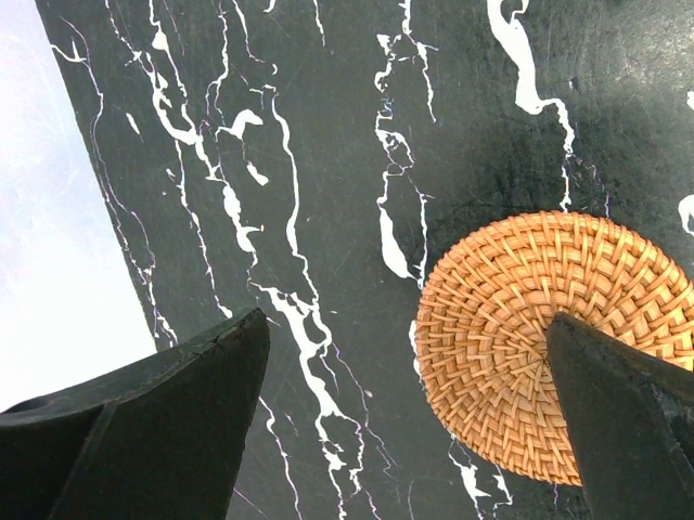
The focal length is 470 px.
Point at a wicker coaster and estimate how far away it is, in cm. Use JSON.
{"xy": [542, 264], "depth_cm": 14.8}
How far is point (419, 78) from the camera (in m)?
0.15
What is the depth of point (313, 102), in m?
0.17
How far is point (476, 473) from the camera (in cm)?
18.7
